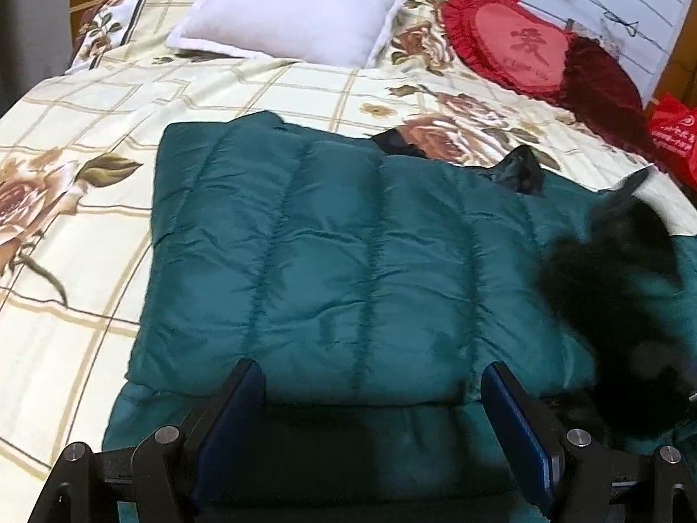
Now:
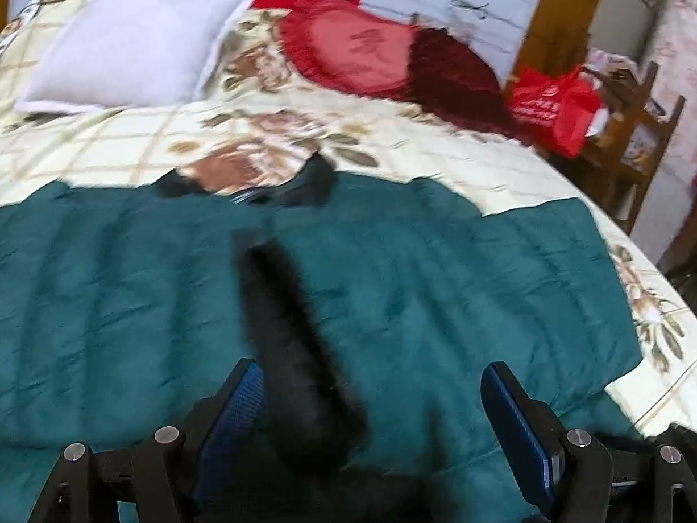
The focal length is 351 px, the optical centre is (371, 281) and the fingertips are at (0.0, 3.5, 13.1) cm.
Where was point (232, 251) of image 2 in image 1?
[509, 228]
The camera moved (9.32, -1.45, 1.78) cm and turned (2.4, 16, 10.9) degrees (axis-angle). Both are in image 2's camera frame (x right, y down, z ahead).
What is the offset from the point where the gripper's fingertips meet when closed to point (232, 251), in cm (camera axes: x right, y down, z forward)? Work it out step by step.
In image 1: (509, 228)
Lens distortion: too large to triangulate
Depth ≈ 18.4 cm
Right of the camera ≈ -7.7 cm
Down from the camera ≈ -1.7 cm
Offset = (right, down, depth) − fingertips = (-7.7, -1.7, 18.4) − (0.0, 3.5, 13.1) = (-7.7, -5.2, 5.3) cm
If I closed now, would that point be between the fingertips? no
